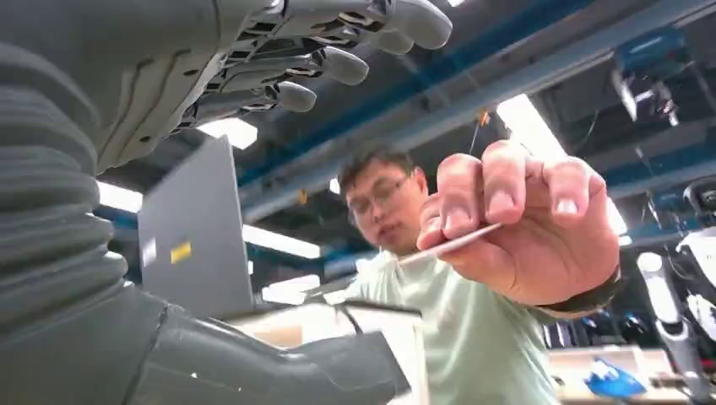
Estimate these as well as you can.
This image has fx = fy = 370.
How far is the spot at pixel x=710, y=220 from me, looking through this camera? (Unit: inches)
About 67.6 in
